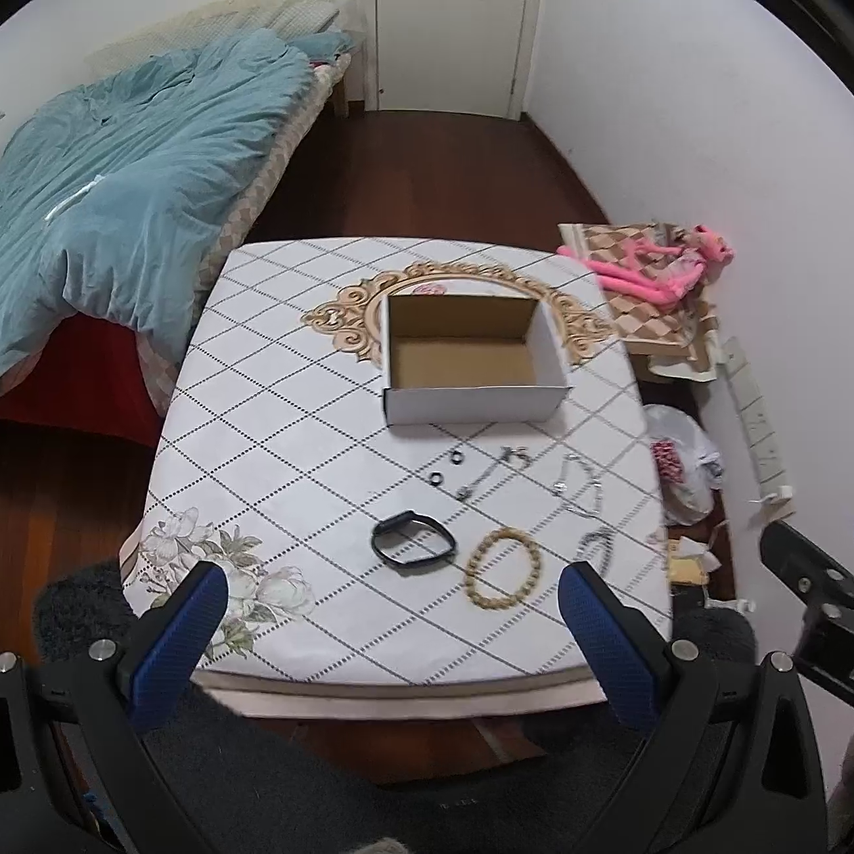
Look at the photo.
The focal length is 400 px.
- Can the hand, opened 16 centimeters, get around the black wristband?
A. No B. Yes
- B
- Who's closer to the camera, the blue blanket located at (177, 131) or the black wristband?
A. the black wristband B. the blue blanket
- A
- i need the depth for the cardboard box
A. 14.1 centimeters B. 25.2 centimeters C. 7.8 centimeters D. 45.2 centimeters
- D
